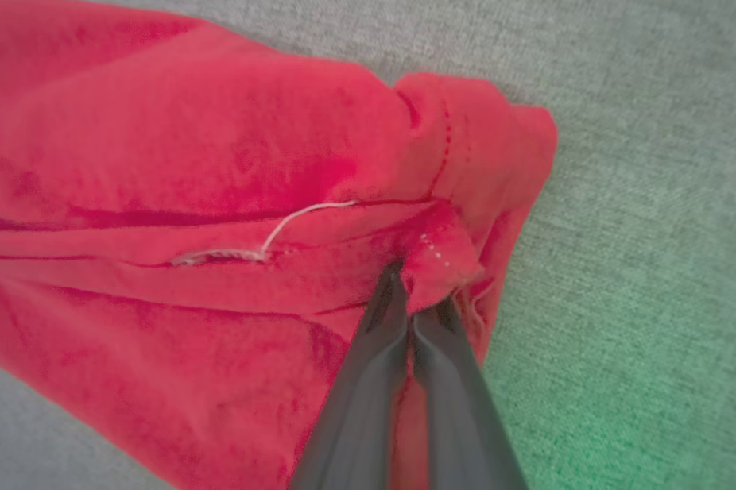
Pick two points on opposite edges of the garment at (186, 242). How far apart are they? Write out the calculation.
True size ≈ 12.6 cm
Edges: (140, 460), (231, 33)
Size in pixels = sqrt((231 - 140)^2 + (460 - 33)^2) = 437 px
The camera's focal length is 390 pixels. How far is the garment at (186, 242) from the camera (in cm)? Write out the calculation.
Depth = focal length * true size / size in pixels = 390 * 12.6 / 437 = 11.2 cm
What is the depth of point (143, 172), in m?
0.102
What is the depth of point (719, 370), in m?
0.083
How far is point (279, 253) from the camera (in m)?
0.094
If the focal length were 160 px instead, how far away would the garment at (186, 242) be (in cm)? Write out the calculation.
Depth = focal length * true size / size in pixels = 160 * 12.6 / 437 = 4.6 cm
